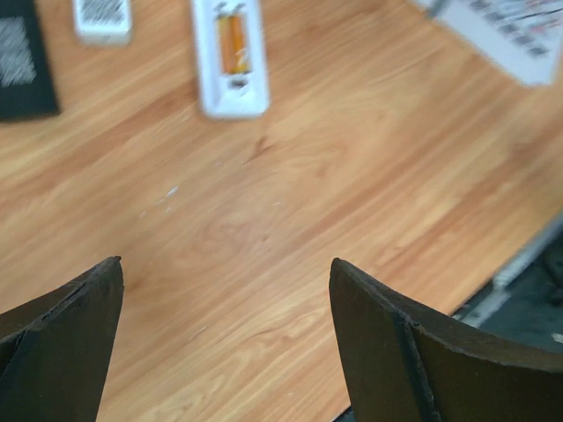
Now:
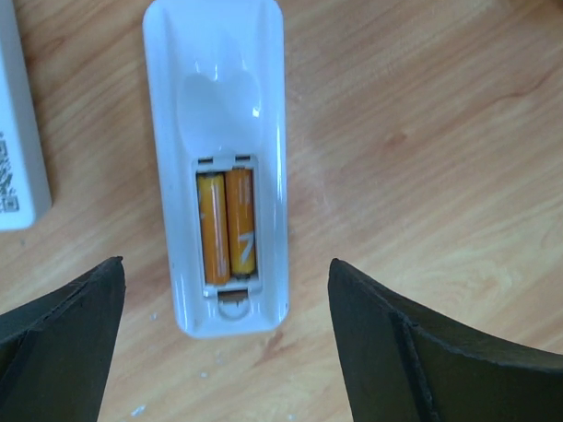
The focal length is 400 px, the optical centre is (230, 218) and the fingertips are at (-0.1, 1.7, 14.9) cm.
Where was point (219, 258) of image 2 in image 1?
[229, 58]
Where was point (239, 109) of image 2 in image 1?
out of view
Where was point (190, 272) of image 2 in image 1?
[212, 67]
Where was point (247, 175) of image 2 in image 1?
[243, 18]
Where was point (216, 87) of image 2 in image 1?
out of view
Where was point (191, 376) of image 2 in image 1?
[208, 165]
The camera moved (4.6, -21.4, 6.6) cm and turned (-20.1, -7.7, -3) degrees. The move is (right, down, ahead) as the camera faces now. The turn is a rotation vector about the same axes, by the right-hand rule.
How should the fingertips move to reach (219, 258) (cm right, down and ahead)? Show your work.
Match in image 1: (229, 58)
Lens distortion: small
Without the rotation = (229, 58) rotated by (20.1, 7.7, 3) degrees = (305, -143)
Shift in y = -143 − 258 = -401 px
Pixels from centre = -143 − 218 = -361 px
Depth = (focal length × move down − pixels from centre × move ahead) ÷ shift = (400 × (-21.4) − (-361) × 6.6) ÷ (-401) = (-8560 − (-2382.6)) ÷ (-401) = -6177.4 ÷ (-401) = 15.4 cm
Right of the camera = (x − centre x) × depth ÷ focal length = (219 − 230) × 15.4 ÷ 400 = -0.4 cm
Down from the camera = (y − centre y) × depth ÷ focal length = (258 − 218) × 15.4 ÷ 400 = 1.5 cm
From the fingertips = (right, down, depth) − fingertips = (-0.4, 1.5, 15.4) − (-0.1, 1.7, 14.9) = (-0.3, -0.2, 0.5) cm
Would closing now pinch that exact spot? yes
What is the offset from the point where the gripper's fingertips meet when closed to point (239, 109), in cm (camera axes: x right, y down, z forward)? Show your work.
Match in image 1: out of view, so can't triangulate
Depth by eye ≈ 13.9 cm
Right of the camera = (x − centre x) × depth ÷ focal length = (239 − 230) × 13.9 ÷ 400 = 0.3 cm
Down from the camera = (y − centre y) × depth ÷ focal length = (109 − 218) × 13.9 ÷ 400 = -3.8 cm
From the fingertips = (right, down, depth) − fingertips = (0.3, -3.8, 13.9) − (-0.1, 1.7, 14.9) = (0.4, -5.5, -1.0) cm
Would closing now pinch that exact spot? no
